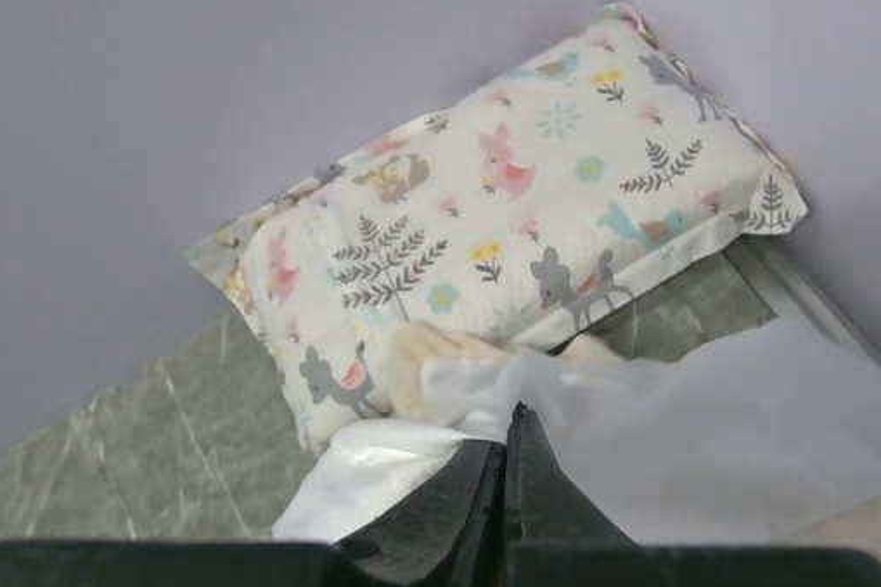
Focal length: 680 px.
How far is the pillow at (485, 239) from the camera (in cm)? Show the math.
Physical size: about 45.6 cm
Edges: (275, 359), (720, 106)
Apparent size = sqrt((720 - 275)^2 + (359 - 106)^2) = 512 px
Depth = focal length * physical size / apparent size = 680 * 45.6 / 512 = 60.6 cm
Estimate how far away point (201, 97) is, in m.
0.568
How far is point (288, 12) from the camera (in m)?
0.545
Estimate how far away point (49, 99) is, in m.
0.516
